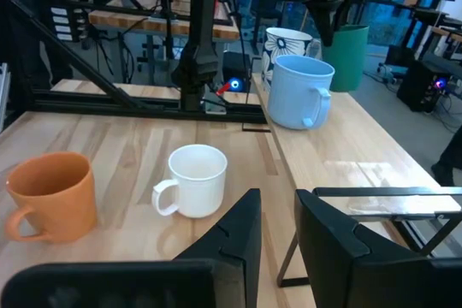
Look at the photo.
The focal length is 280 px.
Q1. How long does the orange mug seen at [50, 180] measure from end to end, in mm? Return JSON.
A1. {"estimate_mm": 113}

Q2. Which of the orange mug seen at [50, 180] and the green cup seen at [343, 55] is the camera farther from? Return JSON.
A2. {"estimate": "green cup"}

